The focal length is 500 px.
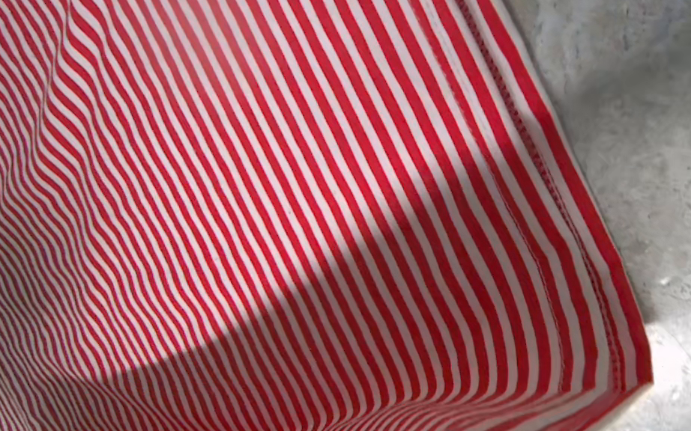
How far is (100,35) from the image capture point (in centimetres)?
26.3

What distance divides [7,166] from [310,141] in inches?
8.70

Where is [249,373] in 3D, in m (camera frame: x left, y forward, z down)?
(0.042, 0.269, 0.072)

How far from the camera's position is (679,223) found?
0.457 feet

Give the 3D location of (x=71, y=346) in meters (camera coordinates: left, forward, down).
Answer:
(0.157, 0.358, 0.073)

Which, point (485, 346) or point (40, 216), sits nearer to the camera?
point (485, 346)

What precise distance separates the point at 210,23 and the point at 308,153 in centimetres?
6.5

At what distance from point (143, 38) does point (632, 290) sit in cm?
22.5

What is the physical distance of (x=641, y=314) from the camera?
0.505ft

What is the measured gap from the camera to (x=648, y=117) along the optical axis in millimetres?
137

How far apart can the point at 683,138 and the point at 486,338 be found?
0.096 m

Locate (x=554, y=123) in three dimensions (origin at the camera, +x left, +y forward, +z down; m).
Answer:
(-0.069, 0.154, -0.029)

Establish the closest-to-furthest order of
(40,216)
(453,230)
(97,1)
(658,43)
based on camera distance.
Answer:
(658,43) → (453,230) → (97,1) → (40,216)

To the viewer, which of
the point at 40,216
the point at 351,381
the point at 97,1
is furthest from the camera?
the point at 40,216

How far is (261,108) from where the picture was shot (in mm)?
218

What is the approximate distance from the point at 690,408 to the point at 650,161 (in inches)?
3.24

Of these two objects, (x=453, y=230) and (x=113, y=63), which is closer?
(x=453, y=230)

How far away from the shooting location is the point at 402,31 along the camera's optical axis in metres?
0.171

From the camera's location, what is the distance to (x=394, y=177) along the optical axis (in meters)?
0.188

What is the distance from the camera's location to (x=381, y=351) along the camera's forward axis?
21.5 centimetres

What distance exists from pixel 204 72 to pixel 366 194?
0.089 meters

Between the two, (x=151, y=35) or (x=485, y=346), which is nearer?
(x=485, y=346)

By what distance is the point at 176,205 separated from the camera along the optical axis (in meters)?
0.267
